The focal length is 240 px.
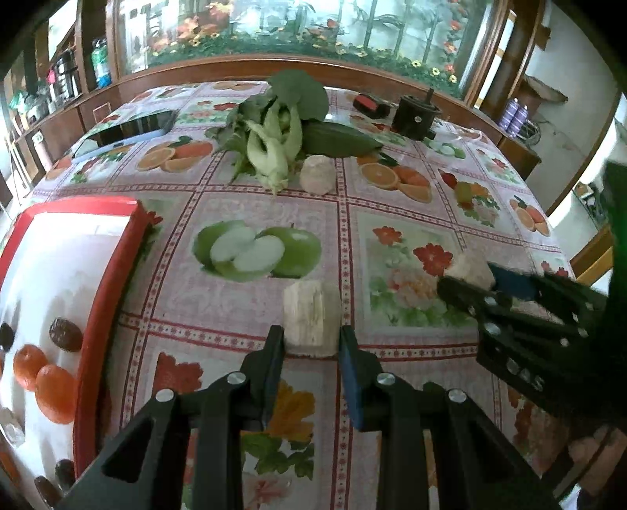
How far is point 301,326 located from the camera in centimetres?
11.3

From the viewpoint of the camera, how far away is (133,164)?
196 mm

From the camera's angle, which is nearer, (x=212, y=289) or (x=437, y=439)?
(x=437, y=439)

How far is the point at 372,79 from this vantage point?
0.78m

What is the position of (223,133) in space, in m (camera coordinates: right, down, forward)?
(-0.089, -0.142, 0.209)

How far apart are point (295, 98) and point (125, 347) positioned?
10.77 inches

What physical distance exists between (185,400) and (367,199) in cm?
19.5

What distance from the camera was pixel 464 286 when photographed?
0.419ft

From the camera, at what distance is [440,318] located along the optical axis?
0.15 metres

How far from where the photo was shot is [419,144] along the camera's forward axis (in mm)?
295

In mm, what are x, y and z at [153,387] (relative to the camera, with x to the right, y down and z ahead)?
(-86, 64, 100)

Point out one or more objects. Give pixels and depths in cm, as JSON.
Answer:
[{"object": "red-rimmed white tray", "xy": [129, 243], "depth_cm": 11.9}, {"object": "dark flat tablet", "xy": [133, 127], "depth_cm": 22.6}]

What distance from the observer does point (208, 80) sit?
74.9 cm

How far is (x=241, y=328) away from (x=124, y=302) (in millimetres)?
84

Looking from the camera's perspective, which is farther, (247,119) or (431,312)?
(247,119)

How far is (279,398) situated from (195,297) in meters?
0.07

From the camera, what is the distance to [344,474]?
9.2 centimetres
